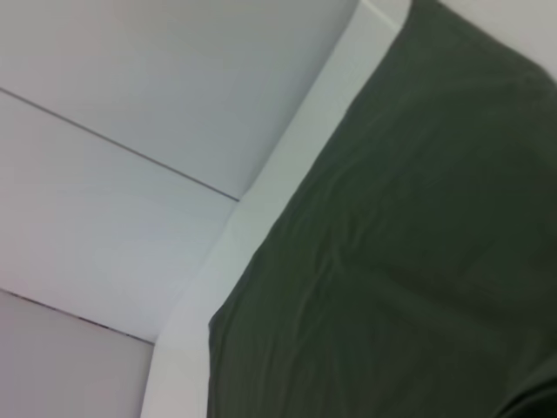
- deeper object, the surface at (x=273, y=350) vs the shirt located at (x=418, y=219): the surface at (x=273, y=350)
